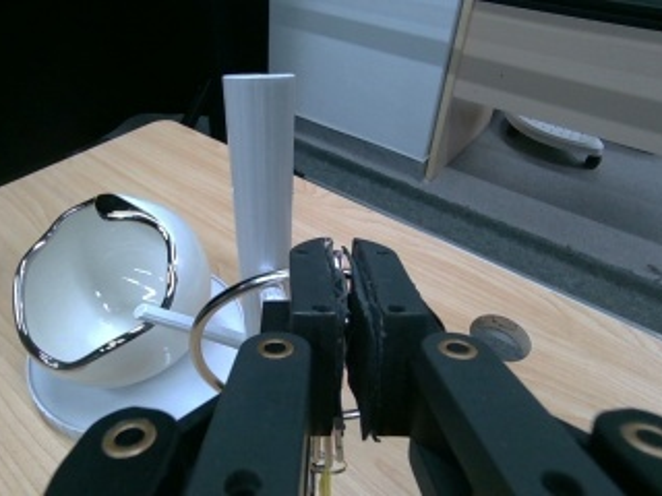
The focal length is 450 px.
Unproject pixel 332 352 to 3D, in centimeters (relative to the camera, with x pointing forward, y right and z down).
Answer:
(8.0, 0.0, 1.8)

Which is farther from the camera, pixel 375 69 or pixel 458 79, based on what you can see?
pixel 375 69

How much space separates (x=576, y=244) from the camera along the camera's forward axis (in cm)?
147.0

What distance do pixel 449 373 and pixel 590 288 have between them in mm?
1480

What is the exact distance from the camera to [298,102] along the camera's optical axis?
1.850 m

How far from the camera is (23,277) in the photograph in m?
0.294

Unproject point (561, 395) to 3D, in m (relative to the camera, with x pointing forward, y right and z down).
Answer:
(0.354, 0.175, 0.113)

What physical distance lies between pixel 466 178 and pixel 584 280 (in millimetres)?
550

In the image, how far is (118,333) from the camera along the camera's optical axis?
1.124ft

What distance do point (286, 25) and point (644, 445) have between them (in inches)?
73.00

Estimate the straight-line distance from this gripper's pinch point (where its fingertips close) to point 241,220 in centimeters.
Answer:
5.0

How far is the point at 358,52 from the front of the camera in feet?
5.151

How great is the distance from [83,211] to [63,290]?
6.4 cm

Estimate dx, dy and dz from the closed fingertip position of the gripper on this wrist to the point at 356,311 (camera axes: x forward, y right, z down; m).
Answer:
(-0.022, 0.004, 0.006)

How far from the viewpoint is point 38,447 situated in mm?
291

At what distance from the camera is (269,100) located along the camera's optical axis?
0.392 ft

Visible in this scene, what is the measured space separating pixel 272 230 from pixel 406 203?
4.941 ft

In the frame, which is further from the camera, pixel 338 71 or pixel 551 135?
pixel 551 135

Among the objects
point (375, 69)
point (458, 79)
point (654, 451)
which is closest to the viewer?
point (654, 451)

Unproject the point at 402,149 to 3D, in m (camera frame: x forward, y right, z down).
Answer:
(1.691, 0.262, -0.365)

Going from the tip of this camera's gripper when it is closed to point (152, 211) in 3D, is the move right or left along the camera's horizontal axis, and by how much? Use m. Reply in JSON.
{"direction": "left", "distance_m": 0.120}

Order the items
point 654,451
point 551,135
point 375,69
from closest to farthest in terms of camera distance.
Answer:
point 654,451 < point 375,69 < point 551,135

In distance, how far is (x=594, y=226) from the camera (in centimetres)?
154.9

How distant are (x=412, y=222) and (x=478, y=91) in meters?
0.456

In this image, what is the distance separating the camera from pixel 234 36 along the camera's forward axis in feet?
4.604

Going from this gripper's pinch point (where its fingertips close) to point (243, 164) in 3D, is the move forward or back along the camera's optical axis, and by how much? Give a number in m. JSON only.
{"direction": "forward", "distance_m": 0.020}

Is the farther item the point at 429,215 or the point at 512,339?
the point at 429,215
